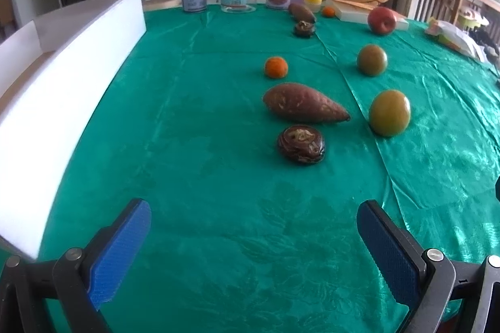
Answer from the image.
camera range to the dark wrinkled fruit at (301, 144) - 218mm.
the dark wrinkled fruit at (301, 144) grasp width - 43mm.
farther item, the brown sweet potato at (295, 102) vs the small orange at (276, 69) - The small orange.
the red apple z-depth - 460mm.
